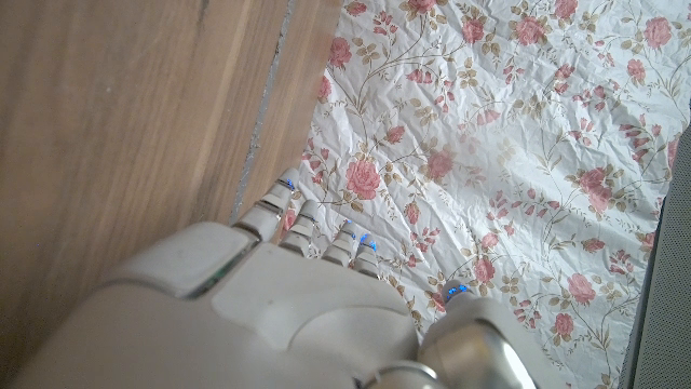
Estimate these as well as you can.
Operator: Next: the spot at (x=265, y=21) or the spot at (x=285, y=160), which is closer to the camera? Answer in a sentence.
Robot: It's the spot at (x=265, y=21).
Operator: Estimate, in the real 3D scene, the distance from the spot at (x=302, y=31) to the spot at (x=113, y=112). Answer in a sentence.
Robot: I'd say 11.5 in.
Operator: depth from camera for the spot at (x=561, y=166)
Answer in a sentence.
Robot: I'd estimate 21.8 in.
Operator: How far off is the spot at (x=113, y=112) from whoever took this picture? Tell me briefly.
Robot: Estimated at 4.4 in.
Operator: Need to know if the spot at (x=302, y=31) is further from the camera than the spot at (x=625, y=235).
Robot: No.
